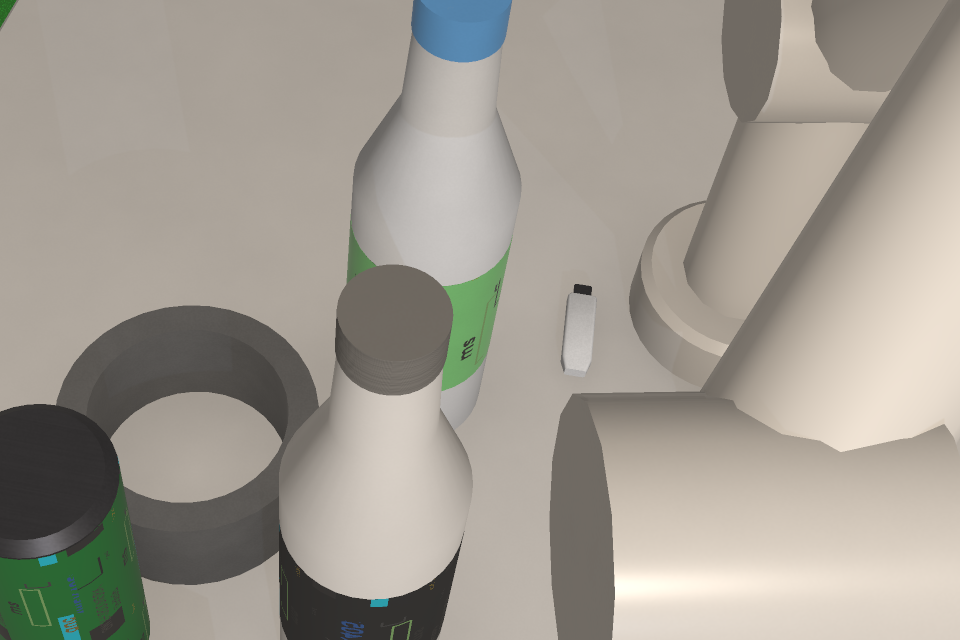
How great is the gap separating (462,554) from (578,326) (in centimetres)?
12.0

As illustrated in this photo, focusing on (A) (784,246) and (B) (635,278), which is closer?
(A) (784,246)

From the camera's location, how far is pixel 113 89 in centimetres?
71.2

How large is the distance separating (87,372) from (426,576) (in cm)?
18.4

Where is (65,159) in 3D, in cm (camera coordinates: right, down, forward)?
(-19.2, -7.4, 68.6)

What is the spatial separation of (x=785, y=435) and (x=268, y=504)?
29.5 cm

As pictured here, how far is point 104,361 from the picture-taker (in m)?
0.574

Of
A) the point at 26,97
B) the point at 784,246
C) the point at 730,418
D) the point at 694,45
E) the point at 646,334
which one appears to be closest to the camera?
the point at 730,418

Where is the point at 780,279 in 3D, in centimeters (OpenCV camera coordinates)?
(6.4, -0.9, 31.4)

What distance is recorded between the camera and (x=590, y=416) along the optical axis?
29.5cm

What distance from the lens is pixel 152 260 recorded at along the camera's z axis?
0.660 metres

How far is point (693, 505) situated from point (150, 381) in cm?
37.1

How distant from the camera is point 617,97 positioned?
2.446 ft

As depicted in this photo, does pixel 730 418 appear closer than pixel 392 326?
Yes

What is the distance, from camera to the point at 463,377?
59.3 centimetres

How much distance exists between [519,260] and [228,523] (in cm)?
20.6

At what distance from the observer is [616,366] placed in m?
0.656

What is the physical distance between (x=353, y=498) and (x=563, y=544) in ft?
0.377

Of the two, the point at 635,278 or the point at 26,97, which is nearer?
the point at 635,278

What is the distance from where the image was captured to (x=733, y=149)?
57.6 cm

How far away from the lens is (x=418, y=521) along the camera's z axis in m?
0.435

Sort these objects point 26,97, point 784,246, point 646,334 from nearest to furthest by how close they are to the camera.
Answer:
point 784,246
point 646,334
point 26,97

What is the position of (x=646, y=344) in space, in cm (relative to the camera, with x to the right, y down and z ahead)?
(7.4, 1.1, 65.6)
